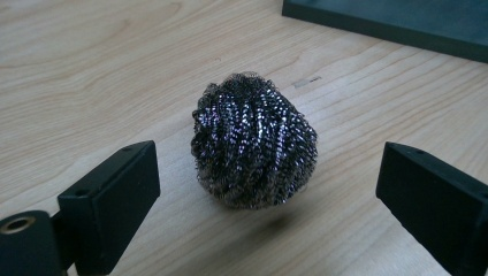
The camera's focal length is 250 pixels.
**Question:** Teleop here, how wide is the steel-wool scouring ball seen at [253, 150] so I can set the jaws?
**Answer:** 5.8 centimeters

